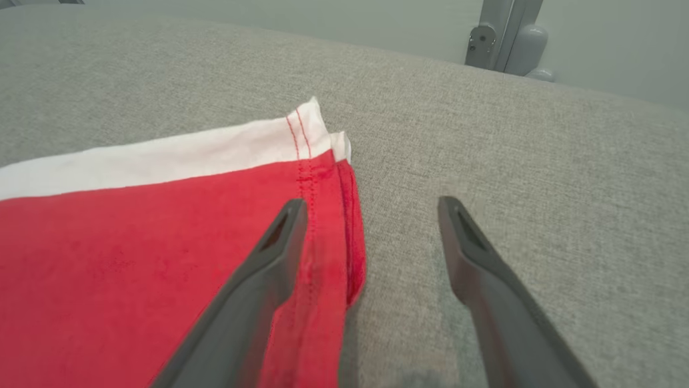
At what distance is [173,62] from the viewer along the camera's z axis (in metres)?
0.216

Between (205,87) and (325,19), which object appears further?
(325,19)

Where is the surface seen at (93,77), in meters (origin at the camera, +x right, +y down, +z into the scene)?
(-0.168, -0.078, 0.218)

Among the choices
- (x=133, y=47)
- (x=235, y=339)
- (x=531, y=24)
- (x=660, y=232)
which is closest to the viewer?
(x=235, y=339)

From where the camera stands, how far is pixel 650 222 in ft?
0.398

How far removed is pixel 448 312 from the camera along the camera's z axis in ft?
0.381

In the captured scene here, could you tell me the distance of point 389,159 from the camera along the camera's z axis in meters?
0.151

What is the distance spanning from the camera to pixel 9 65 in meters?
0.246

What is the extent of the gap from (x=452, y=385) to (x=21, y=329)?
0.155 metres

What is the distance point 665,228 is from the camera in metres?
0.119

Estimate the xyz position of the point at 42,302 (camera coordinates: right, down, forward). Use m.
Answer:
(-0.116, 0.042, 0.127)

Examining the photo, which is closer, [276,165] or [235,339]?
[235,339]

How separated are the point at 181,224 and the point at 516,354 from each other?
0.133 meters

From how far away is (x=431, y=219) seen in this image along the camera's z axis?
133 mm

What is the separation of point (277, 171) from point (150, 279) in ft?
0.218

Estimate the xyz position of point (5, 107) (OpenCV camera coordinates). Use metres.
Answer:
(-0.227, -0.058, 0.215)

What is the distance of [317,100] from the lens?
0.580 feet

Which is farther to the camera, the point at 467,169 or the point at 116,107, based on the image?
the point at 116,107

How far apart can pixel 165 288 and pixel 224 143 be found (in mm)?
72

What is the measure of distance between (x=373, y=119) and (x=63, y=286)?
150 millimetres

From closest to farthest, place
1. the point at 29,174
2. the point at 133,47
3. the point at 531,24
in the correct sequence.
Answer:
the point at 29,174 < the point at 133,47 < the point at 531,24

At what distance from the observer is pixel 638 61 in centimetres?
36.2
